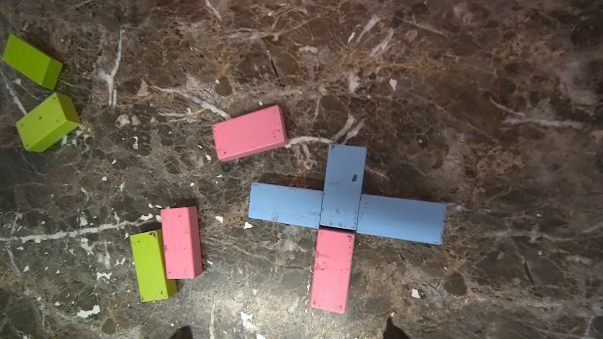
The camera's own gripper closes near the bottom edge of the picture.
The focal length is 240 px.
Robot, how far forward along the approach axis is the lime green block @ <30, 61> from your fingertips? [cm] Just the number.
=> 21.2
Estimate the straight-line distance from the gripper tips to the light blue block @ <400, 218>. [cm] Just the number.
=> 12.5
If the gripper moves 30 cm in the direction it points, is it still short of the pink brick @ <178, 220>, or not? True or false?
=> False
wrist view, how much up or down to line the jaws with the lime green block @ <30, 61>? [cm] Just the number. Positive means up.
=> +9.7
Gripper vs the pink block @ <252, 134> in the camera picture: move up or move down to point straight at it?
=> up
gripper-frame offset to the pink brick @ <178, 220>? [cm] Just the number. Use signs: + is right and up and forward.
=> -9.8, -2.3, +12.2
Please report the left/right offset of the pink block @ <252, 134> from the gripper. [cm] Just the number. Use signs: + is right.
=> -3.0
